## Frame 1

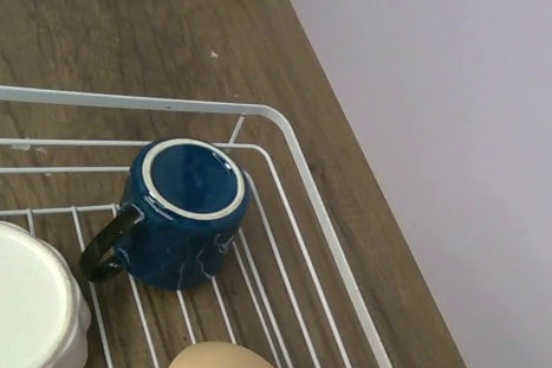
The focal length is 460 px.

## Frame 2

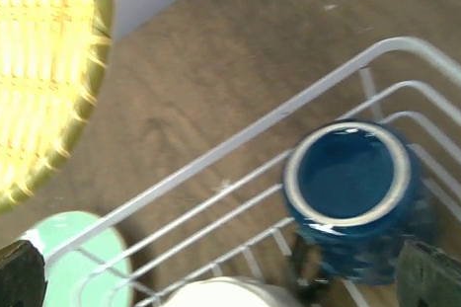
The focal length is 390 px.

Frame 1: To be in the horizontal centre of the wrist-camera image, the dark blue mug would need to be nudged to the right.
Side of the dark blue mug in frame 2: right.
